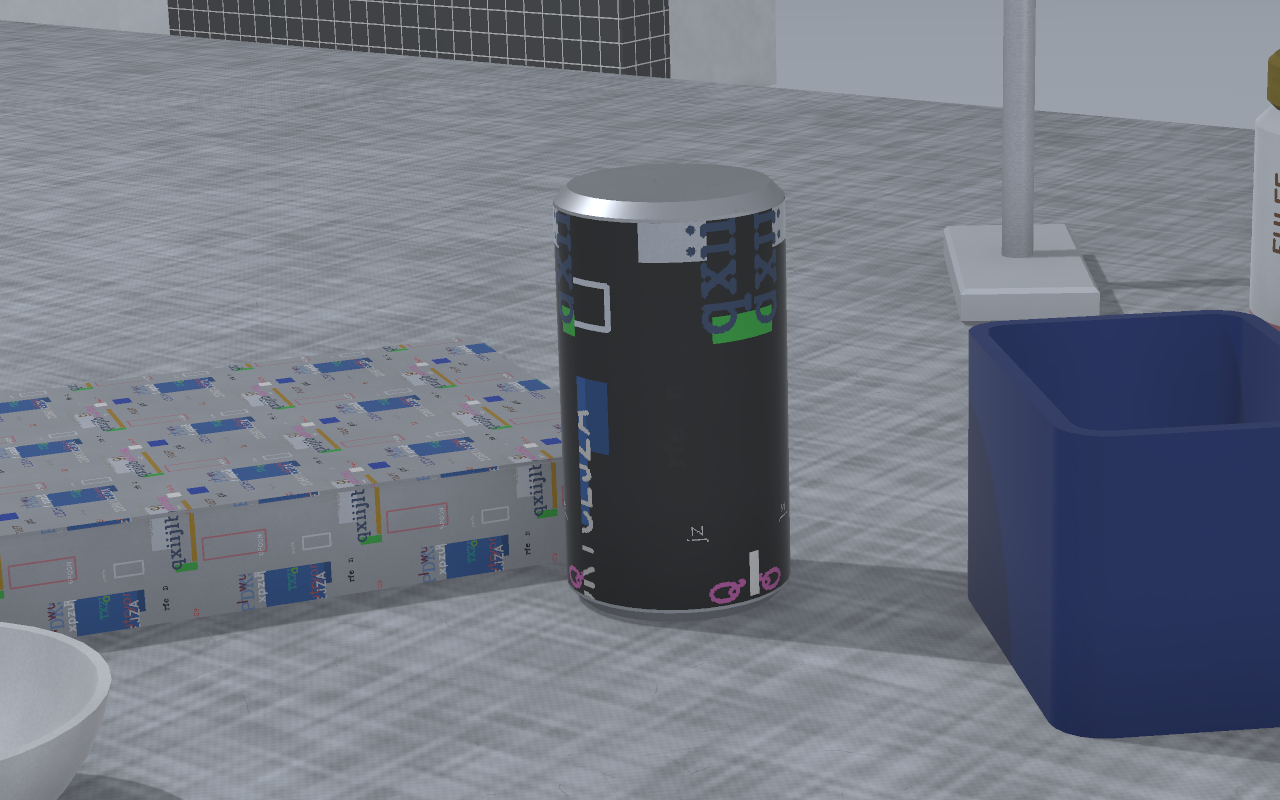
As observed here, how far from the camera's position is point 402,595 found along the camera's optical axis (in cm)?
80.2

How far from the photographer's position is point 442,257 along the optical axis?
1.25 metres

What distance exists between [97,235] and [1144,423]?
2.247ft

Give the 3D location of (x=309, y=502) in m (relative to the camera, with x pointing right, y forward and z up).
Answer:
(-0.097, 0.792, -0.030)

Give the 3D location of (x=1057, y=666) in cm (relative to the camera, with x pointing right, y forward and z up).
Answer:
(10.6, 68.4, -6.7)

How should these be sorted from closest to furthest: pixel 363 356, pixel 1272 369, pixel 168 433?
1. pixel 1272 369
2. pixel 168 433
3. pixel 363 356

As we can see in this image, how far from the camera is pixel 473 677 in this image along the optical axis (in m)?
0.73

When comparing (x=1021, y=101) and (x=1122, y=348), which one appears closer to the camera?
(x=1122, y=348)

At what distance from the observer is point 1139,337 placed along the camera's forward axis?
777 mm

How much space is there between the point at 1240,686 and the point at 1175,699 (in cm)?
1.7

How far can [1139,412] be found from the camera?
30.83 inches

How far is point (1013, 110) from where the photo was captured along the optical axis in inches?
44.58

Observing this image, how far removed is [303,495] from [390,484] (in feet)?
0.09

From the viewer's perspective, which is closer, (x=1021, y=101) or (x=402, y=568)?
(x=402, y=568)

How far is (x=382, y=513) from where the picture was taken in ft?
2.63

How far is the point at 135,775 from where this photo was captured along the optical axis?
2.221 feet

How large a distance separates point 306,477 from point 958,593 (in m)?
0.20

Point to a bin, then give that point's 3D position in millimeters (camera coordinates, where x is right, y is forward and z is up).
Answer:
(1130, 521), at (121, 667, -30)
